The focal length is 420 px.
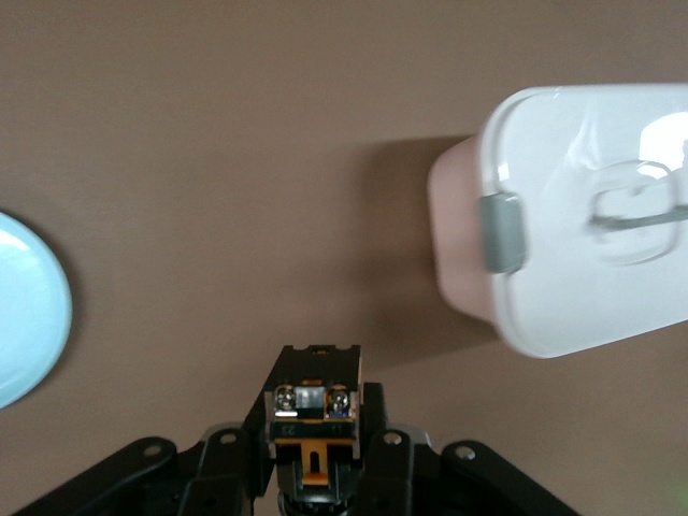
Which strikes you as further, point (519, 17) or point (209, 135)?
point (519, 17)

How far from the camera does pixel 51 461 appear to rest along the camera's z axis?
37.8cm

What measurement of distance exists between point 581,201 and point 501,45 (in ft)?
0.843

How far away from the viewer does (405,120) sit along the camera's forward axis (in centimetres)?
47.4

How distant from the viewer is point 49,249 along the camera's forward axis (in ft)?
1.196

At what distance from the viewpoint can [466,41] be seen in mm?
493

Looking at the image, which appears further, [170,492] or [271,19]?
[271,19]

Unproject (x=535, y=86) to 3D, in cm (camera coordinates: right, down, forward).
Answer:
(24.0, -22.5, 52.7)

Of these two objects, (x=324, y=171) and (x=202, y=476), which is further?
(x=324, y=171)

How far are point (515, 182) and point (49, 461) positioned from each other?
0.481m

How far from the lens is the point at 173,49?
394 millimetres

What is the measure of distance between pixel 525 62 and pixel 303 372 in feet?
1.770

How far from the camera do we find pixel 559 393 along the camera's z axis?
56.6 centimetres

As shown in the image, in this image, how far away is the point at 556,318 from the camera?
36.2 cm

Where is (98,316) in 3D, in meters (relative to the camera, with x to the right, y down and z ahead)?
(-0.232, 0.050, 0.385)

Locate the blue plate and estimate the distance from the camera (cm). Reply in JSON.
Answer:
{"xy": [27, 311], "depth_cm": 36.0}

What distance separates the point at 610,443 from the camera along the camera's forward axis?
0.602 metres

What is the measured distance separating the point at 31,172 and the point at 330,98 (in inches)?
11.37
